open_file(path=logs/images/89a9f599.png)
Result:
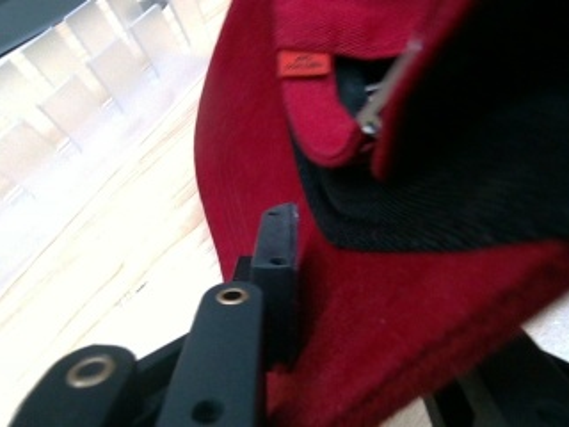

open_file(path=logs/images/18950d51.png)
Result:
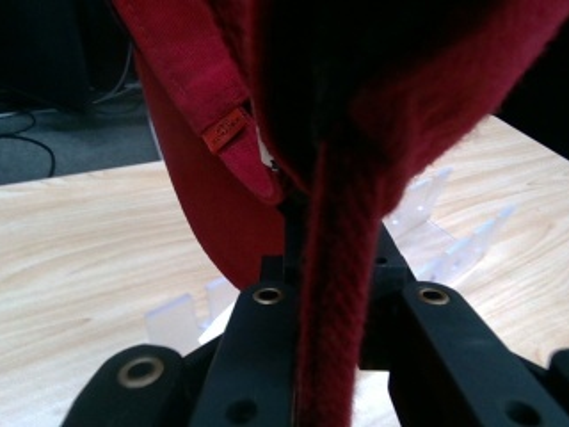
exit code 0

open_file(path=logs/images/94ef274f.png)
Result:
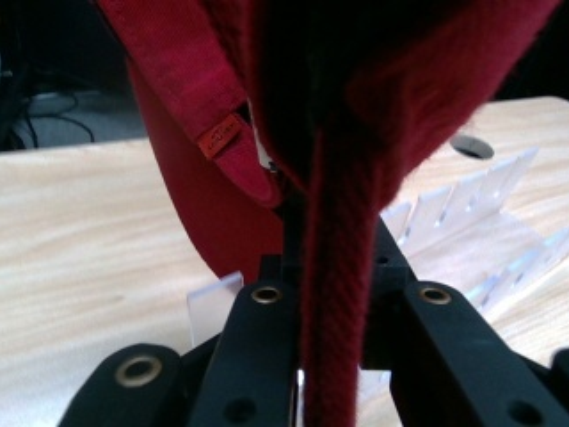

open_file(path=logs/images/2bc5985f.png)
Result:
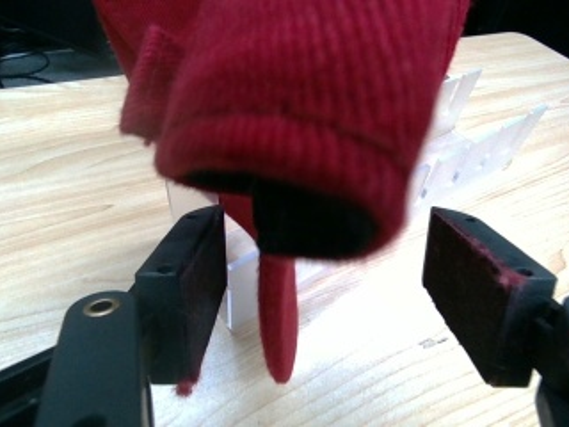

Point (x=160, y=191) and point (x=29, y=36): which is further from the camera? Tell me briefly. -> Point (x=29, y=36) sits farther back.
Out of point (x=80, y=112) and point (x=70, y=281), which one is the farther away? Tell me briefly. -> My answer is point (x=80, y=112).
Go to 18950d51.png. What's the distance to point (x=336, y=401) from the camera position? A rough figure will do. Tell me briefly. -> Roughly 0.06 metres from the viewpoint.
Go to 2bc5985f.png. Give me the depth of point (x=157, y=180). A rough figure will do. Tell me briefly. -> Estimated at 0.30 metres.
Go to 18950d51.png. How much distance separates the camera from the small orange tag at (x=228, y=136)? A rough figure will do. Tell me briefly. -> I'd say 0.13 metres.
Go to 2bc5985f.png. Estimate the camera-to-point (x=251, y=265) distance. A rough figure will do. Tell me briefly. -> The camera is 0.19 metres from point (x=251, y=265).
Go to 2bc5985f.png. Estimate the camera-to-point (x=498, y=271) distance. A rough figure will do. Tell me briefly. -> Close to 0.07 metres.
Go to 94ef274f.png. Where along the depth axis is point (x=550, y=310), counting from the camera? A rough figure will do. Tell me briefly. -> It's roughly 0.27 metres from the lens.
